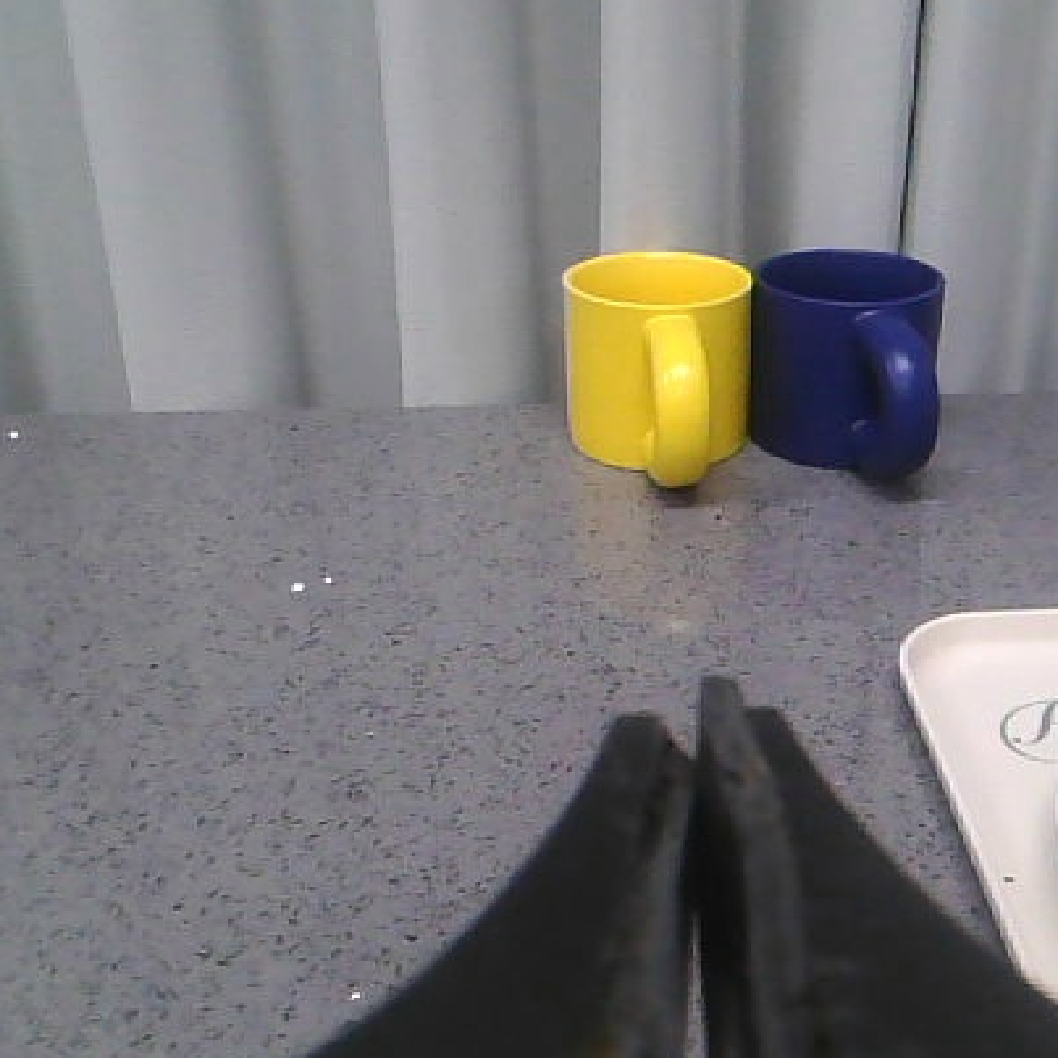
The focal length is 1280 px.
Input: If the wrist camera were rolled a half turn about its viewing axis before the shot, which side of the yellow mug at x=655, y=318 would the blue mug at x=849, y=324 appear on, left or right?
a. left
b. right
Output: a
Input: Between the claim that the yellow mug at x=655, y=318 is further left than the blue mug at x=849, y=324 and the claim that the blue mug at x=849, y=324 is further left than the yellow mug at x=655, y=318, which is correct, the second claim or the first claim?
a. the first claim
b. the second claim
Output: a
